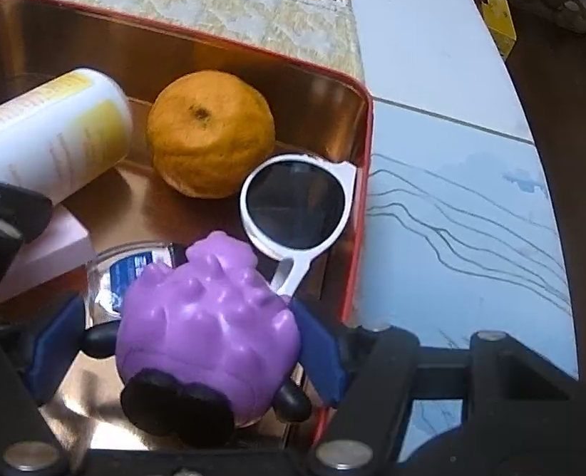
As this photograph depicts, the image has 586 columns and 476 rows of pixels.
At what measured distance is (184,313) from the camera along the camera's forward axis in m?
0.117

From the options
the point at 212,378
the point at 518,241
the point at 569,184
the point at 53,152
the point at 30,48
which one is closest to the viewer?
the point at 212,378

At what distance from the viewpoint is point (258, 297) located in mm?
125

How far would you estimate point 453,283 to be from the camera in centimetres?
25.5

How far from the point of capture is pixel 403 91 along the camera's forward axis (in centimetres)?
33.0

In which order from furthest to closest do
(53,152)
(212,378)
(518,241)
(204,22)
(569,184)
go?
(569,184)
(204,22)
(518,241)
(53,152)
(212,378)

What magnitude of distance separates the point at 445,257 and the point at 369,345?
17.2 cm

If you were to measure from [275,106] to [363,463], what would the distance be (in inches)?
7.73

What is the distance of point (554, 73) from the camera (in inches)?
75.79

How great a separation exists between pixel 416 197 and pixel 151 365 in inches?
7.86

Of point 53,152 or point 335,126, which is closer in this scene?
point 53,152

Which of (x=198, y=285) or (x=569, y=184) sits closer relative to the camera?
(x=198, y=285)

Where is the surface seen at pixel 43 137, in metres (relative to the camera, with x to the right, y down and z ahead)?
(-0.089, -0.035, 0.172)

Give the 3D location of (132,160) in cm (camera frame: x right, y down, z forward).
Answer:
(-7.4, -3.5, 23.6)

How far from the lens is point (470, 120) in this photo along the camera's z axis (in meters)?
0.332

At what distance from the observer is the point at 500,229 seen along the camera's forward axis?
0.284 m

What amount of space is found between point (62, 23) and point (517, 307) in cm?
26.5

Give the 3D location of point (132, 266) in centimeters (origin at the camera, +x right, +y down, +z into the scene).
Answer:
(-5.7, 1.1, 18.5)

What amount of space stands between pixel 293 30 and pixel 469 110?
0.429ft

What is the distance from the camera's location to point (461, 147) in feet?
1.031

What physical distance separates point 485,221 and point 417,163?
0.051m

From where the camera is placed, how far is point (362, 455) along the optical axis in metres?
0.062
